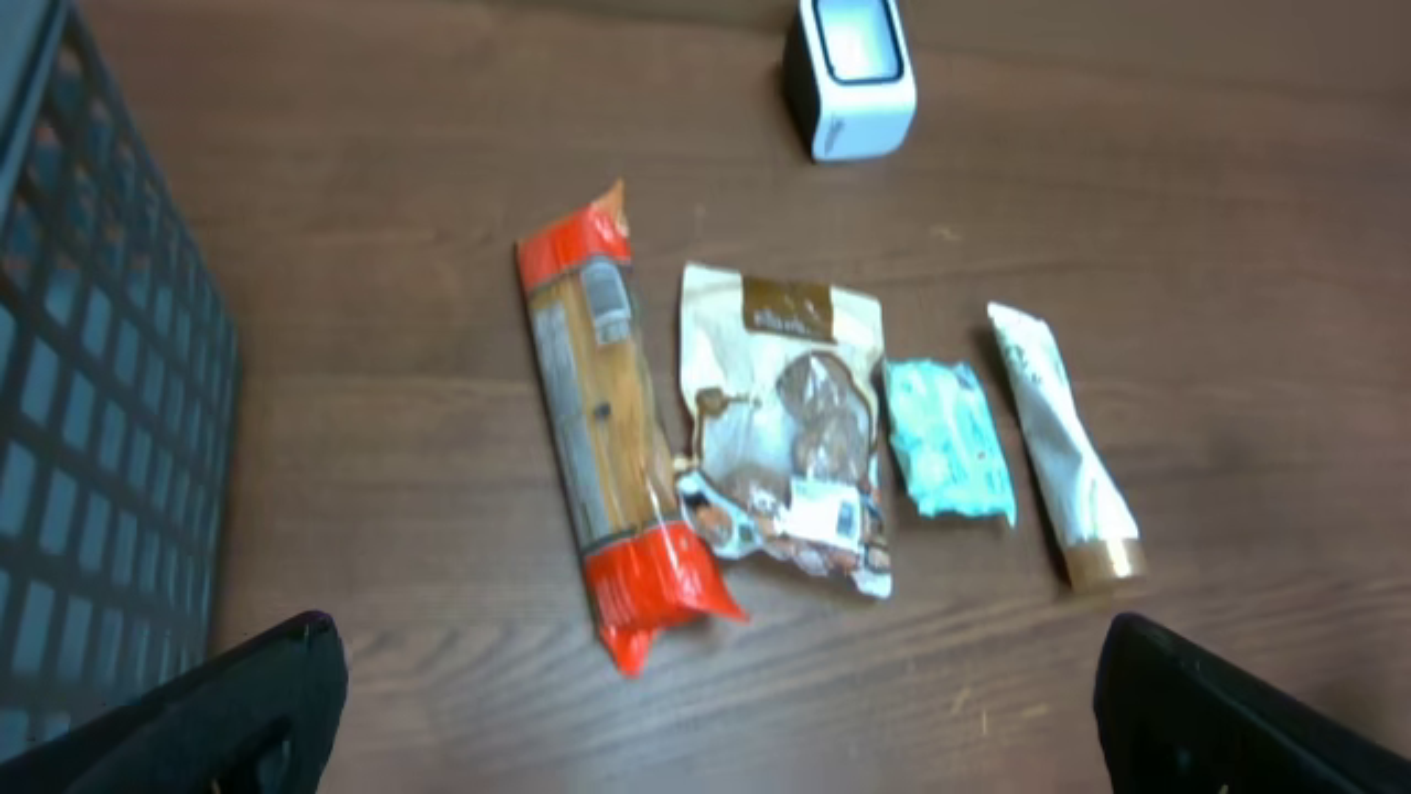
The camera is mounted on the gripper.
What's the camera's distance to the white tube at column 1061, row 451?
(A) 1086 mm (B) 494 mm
B

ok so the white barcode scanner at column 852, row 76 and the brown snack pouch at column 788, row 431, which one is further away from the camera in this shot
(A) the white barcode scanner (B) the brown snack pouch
A

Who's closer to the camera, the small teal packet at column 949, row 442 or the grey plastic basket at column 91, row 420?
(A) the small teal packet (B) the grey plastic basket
B

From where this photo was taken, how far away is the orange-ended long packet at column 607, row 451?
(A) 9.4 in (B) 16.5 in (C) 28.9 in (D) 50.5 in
B

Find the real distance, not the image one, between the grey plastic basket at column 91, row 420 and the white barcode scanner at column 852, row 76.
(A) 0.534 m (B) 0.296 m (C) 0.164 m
A

